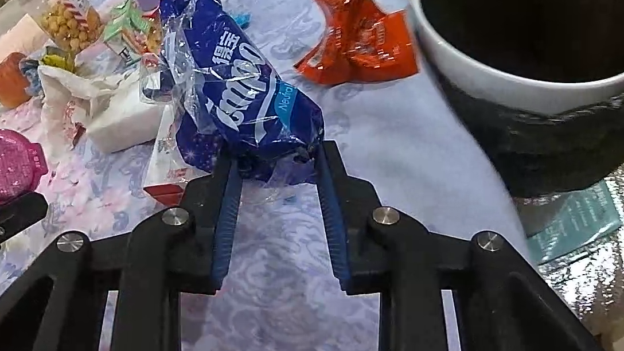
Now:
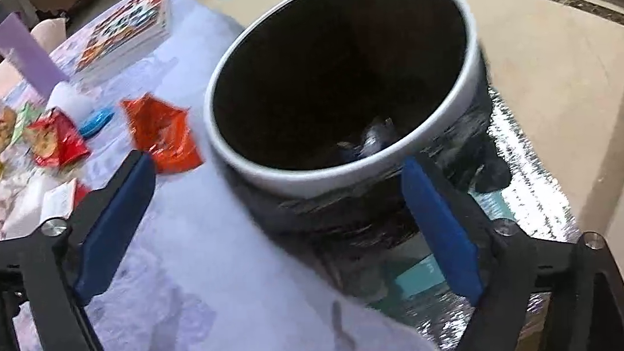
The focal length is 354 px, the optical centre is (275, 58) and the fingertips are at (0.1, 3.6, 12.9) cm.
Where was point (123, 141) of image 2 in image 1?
[276, 48]
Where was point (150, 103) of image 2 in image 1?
out of view
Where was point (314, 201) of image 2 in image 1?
[556, 116]
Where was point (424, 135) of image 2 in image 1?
out of view
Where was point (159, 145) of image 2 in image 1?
[362, 47]
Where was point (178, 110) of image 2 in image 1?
[384, 13]
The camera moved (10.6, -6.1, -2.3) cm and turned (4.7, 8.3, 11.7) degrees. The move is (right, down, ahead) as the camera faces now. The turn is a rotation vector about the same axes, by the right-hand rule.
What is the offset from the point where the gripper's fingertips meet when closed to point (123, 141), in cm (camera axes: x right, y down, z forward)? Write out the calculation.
In image 1: (276, 48)
Lens distortion: too large to triangulate
Depth by eye ≈ 30.9 cm
Right of the camera ≈ -14.5 cm
Down from the camera ≈ 8.0 cm
Offset = (right, down, depth) - fingertips = (-14.5, 8.0, 30.9) - (0.1, 3.6, 12.9) = (-14.6, 4.4, 18.0) cm
Would the fingertips close on that exact spot? no
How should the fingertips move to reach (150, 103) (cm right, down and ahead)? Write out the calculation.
In image 1: out of view, so can't triangulate
Depth by eye ≈ 25.0 cm
Right of the camera ≈ -9.3 cm
Down from the camera ≈ 3.4 cm
Offset = (right, down, depth) - fingertips = (-9.3, 3.4, 25.0) - (0.1, 3.6, 12.9) = (-9.4, -0.2, 12.1) cm
Would the fingertips close on that exact spot? no
